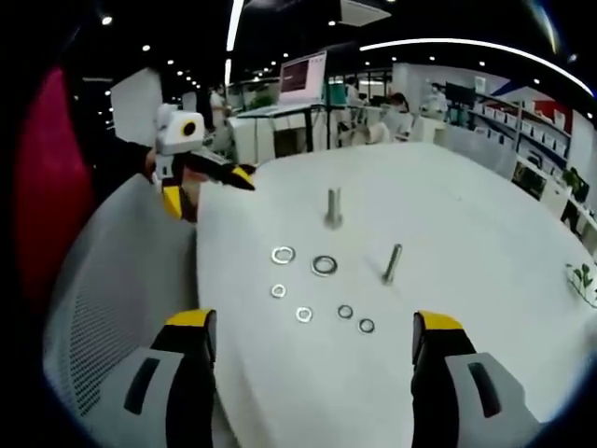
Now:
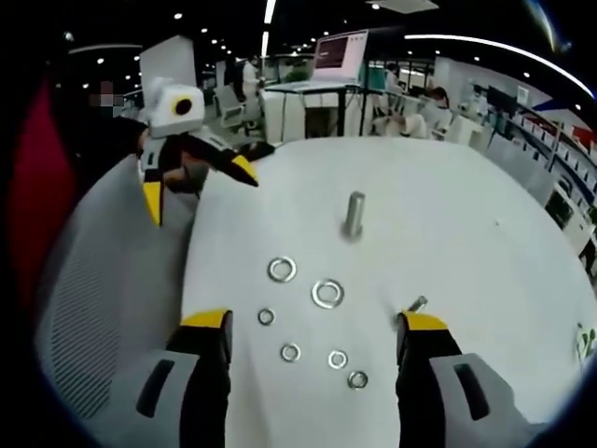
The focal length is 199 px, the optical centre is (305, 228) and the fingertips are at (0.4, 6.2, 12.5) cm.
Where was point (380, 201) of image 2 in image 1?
[354, 194]
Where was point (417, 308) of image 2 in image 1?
[395, 253]
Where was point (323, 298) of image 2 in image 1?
[320, 269]
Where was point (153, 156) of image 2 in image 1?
[166, 168]
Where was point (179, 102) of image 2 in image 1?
[186, 124]
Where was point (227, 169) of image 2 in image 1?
[228, 179]
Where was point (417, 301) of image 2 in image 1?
[394, 250]
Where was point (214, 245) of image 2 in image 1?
[220, 246]
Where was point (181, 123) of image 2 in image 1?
[187, 143]
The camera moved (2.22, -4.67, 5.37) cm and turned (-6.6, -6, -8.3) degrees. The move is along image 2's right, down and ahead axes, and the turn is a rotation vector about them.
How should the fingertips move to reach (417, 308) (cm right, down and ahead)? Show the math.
Same point in image 1: (395, 253)
Lens distortion: too large to triangulate
Estimated depth ~ 13.7 cm
Right of the camera ~ 9.3 cm
Down from the camera ~ 6.7 cm
Offset = (right, down, depth) - fingertips = (9.3, 6.7, 13.7) - (0.4, 6.2, 12.5) = (8.9, 0.5, 1.2) cm
Between the fingers? no
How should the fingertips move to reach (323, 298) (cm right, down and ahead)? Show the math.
Same point in image 1: (320, 269)
Lens distortion: small
Corrected for the turn = (320, 269) rotated by (6.6, 6, 8.3) degrees = (336, 249)
Disparity in y = 249 - 298 = -49 px
Pixels from centre = 249 - 228 = 21 px
Depth = (focal length * move down - pixels from centre * move ahead) / disparity = (199 * (-4.67) - 21 * 5.37) / (-49) = (-929.33 - 112.77) / (-49) = -1042.1 / (-49) = 21.3 cm
Right of the camera ~ 2.0 cm
Down from the camera ~ 7.9 cm
Offset = (right, down, depth) - fingertips = (2.0, 7.9, 21.3) - (0.4, 6.2, 12.5) = (1.6, 1.7, 8.8) cm
Between the fingers? no
